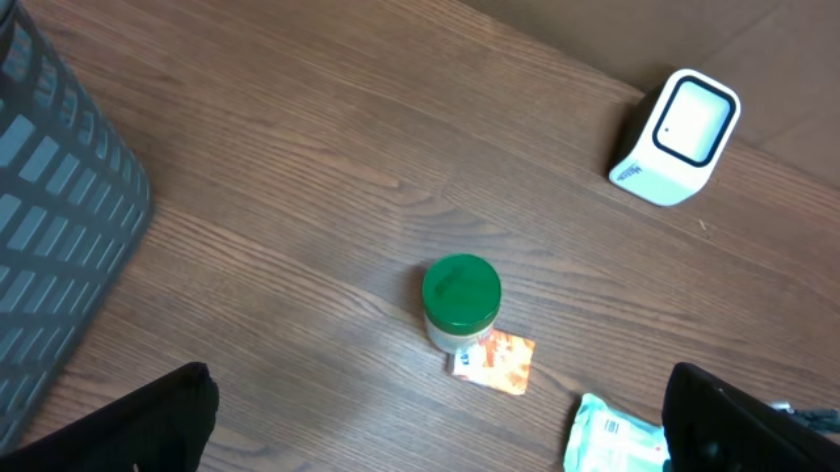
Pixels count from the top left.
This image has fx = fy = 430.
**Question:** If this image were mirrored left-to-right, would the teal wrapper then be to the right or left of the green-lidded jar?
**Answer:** left

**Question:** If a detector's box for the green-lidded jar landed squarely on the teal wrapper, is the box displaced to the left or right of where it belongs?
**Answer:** right

